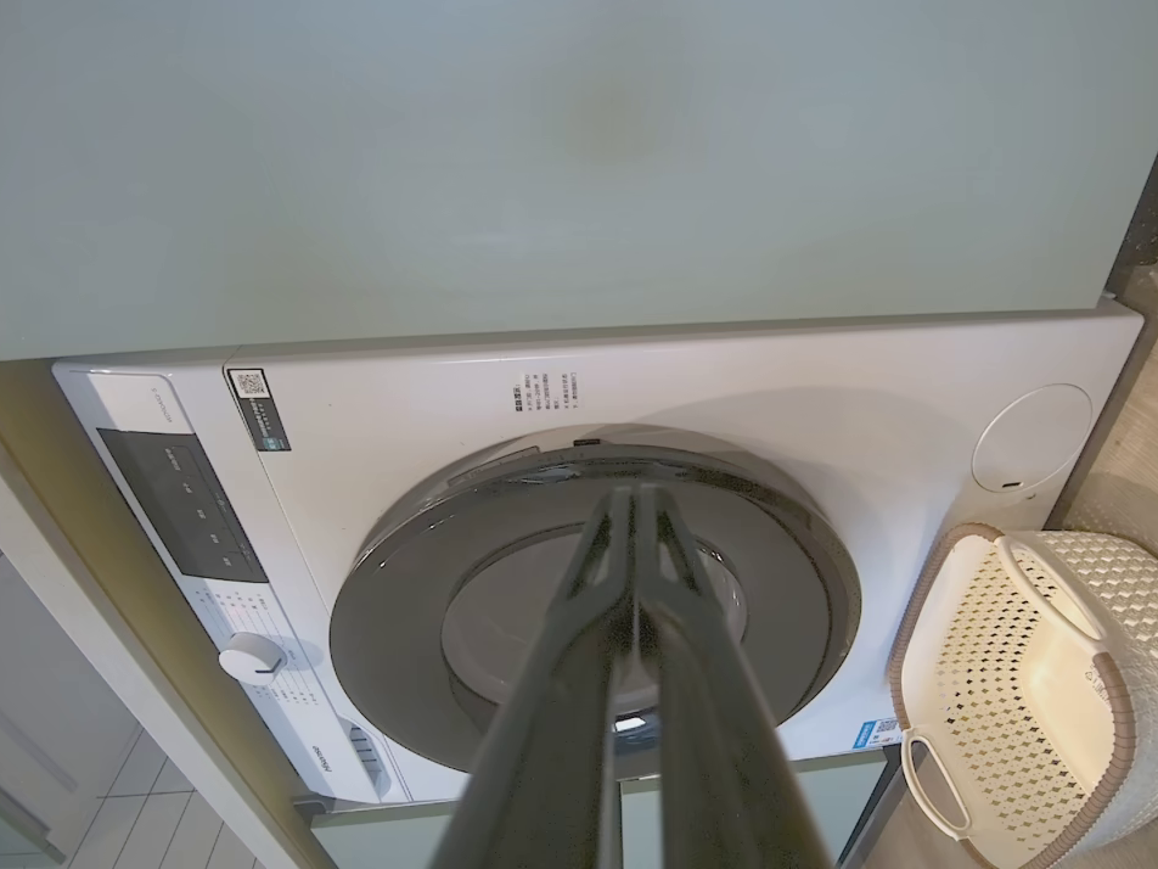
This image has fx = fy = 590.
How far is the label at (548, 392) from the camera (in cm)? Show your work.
Real size ≈ 4.7 cm
Opposite edges: (513, 392), (580, 392)
Size in pixels = 580 − 513 = 67 px
Depth = focal length × real size ÷ size in pixels = 590 × 4.7 ÷ 67 = 41.4 cm
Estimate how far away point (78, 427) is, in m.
0.409
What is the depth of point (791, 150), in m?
0.358
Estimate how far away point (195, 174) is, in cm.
31.4
